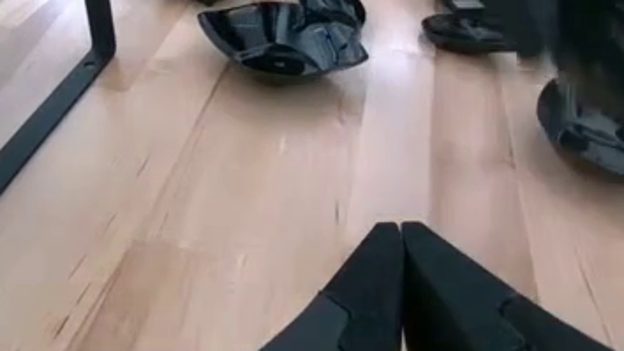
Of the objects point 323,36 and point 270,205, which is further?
point 323,36

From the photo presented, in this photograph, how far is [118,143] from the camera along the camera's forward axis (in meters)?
0.309

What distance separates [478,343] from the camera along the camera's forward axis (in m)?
0.062

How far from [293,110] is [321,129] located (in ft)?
0.079

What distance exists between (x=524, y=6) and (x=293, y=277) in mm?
155

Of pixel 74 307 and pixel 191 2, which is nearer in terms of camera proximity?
pixel 74 307

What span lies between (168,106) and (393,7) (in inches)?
8.68

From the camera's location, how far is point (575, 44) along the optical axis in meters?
0.153

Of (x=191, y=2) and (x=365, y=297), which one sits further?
(x=191, y=2)

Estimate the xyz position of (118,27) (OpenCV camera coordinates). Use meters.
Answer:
(-0.131, -0.102, 0.395)

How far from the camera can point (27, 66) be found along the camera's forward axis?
353 mm

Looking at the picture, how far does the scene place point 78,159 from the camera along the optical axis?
29.9cm

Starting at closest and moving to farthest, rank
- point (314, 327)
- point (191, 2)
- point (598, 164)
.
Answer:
point (314, 327) → point (598, 164) → point (191, 2)

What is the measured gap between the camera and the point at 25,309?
0.767 ft

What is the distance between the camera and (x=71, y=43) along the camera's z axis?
1.233 ft

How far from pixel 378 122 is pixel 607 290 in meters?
0.156

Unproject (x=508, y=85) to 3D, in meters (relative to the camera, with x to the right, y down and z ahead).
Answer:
(0.140, -0.064, 0.394)

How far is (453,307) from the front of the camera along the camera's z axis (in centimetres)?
7.0

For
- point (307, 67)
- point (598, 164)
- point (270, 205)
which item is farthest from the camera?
point (307, 67)

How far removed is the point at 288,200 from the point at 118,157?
0.091 meters

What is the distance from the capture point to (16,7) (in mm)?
400

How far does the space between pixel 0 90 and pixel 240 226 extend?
6.66 inches

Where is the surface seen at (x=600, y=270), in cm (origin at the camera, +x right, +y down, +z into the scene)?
(14.3, 4.7, 27.5)
